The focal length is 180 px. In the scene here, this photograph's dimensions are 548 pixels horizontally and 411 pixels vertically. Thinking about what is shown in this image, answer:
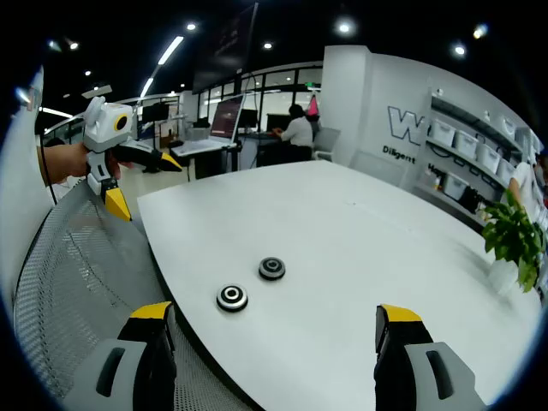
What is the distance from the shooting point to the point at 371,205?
60.7cm

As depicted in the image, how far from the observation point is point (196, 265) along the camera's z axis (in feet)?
0.941

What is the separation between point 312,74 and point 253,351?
386.9 centimetres

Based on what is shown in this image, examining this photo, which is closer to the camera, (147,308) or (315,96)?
(147,308)

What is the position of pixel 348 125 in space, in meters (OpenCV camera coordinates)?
(0.969, -1.245, 2.074)

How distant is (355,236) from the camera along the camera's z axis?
419 mm

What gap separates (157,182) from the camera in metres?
2.446

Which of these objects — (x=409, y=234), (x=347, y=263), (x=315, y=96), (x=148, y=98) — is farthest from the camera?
(x=148, y=98)

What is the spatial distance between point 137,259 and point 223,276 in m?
0.178

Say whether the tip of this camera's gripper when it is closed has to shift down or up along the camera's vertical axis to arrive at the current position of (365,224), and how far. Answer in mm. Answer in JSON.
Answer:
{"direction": "up", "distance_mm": 42}

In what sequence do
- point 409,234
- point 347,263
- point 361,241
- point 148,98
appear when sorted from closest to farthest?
point 347,263 < point 361,241 < point 409,234 < point 148,98

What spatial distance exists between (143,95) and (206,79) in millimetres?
4227

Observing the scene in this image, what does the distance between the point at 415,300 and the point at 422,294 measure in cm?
3.2

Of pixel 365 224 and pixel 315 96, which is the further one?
pixel 315 96

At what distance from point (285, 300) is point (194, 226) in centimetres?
26.4

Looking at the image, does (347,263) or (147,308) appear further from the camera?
(347,263)

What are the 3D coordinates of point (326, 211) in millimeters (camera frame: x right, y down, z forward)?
(150, -20, 524)

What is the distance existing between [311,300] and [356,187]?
2.179 ft

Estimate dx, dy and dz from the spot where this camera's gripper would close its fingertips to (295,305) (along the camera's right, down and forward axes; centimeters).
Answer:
(2.5, 6.7, 11.9)

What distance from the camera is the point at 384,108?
6.031ft

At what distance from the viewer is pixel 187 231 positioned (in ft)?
1.200

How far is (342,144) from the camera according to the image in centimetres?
222.0

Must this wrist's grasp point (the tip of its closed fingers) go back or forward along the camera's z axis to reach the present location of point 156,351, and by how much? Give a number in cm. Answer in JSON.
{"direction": "back", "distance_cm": 7.8}

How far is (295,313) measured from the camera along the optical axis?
231mm

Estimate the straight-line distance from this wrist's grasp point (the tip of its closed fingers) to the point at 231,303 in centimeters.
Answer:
12.1

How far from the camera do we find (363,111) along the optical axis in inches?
76.01

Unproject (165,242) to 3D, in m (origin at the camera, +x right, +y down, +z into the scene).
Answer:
(-0.228, 0.051, 0.324)
